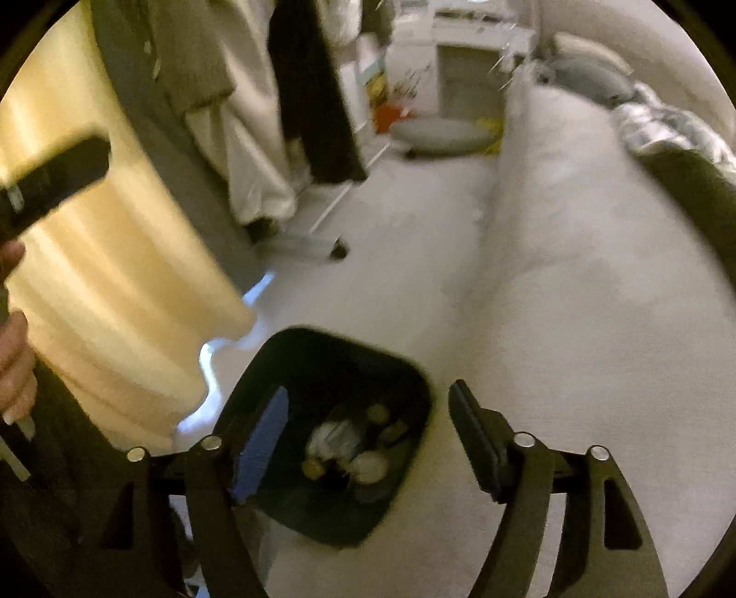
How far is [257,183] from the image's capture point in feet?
1.45

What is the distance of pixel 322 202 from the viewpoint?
0.94m

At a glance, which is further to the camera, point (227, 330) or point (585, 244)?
point (227, 330)

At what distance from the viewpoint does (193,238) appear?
1.626ft

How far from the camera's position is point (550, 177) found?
24.7 cm

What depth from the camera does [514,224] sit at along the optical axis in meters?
0.25

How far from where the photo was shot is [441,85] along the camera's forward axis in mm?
1131

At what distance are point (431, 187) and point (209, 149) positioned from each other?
2.530 feet

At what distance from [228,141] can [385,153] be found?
933 mm

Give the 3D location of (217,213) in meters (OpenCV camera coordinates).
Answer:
(-0.340, -0.217, 0.547)

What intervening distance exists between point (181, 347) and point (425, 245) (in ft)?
2.30

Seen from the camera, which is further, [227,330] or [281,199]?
[227,330]

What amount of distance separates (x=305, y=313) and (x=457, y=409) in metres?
0.65

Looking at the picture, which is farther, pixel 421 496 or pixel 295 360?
pixel 295 360

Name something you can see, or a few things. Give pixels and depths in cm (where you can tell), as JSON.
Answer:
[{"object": "trash", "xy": [354, 453], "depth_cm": 47.5}, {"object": "yellow curtain", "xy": [115, 285]}, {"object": "grey floor cushion", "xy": [437, 136], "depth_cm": 100.6}]

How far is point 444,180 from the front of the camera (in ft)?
3.18

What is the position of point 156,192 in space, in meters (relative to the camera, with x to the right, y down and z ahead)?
(-0.369, -0.206, 0.359)

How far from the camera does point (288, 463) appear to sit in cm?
46.0
